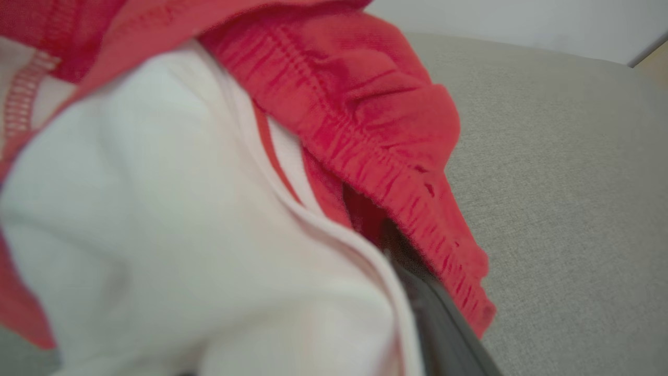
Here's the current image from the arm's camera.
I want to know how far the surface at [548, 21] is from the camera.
449 mm, roughly.
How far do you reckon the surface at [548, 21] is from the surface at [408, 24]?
About 286 mm, straight-line.
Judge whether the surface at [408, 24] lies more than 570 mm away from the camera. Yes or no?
No.
